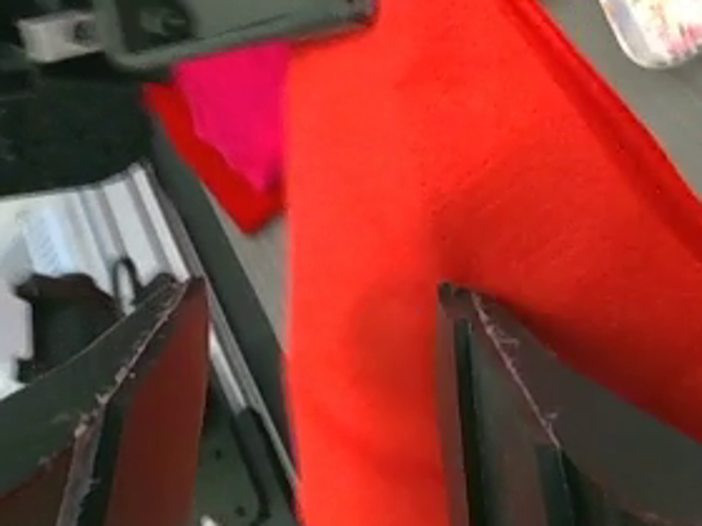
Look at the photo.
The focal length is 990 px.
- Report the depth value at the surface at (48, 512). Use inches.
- around 3.0 in
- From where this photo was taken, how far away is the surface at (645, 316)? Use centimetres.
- around 13.3 cm
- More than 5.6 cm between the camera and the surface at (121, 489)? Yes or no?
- yes
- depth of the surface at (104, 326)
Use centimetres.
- around 54.5 cm
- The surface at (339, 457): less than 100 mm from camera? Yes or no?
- no
